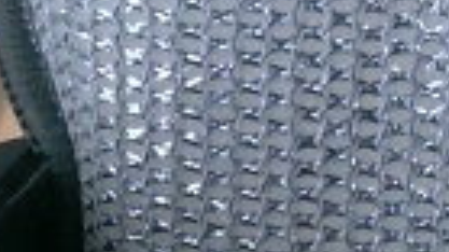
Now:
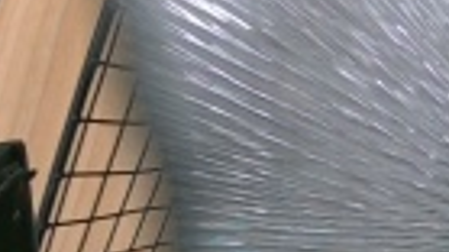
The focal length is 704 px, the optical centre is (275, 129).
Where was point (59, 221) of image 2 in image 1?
hidden
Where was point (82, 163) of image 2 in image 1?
hidden
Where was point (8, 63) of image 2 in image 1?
out of view
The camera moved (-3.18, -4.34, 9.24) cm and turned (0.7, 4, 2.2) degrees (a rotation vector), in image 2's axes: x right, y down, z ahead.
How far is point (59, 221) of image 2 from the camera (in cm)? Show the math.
In image 1: hidden, so can't triangulate
Depth by eye: about 25.9 cm
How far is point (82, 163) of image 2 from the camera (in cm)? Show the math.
In image 1: hidden, so can't triangulate
Depth by eye: about 25.5 cm
